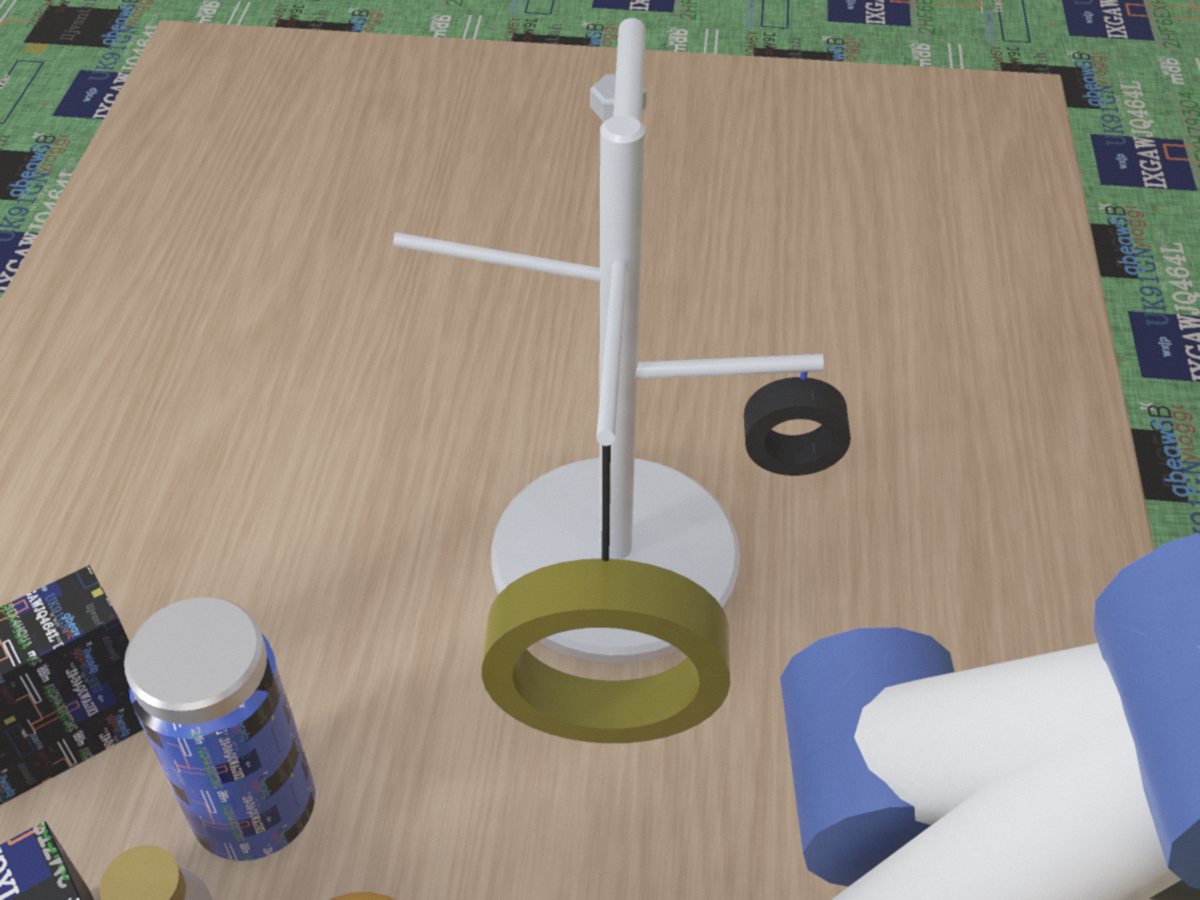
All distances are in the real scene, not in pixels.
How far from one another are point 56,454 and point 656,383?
36.3 cm

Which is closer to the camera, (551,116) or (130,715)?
(130,715)

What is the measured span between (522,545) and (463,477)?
0.073 meters

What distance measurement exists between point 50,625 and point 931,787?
42.4cm

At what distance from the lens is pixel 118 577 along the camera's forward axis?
2.526 ft

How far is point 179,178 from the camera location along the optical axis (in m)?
1.004

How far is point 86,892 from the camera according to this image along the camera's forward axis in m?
0.621

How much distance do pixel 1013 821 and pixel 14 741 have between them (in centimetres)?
48.9

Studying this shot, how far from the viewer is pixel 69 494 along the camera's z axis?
2.654 feet

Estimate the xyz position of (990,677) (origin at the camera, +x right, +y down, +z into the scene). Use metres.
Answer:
(0.105, 0.061, 0.377)

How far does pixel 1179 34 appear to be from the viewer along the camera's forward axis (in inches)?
91.19

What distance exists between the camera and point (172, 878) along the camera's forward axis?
542 millimetres

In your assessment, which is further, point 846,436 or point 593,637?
point 593,637

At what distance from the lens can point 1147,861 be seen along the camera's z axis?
12.75 inches

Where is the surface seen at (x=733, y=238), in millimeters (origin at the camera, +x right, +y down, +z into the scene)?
(92, -146, 961)

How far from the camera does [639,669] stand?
28.79 inches

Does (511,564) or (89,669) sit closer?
(89,669)

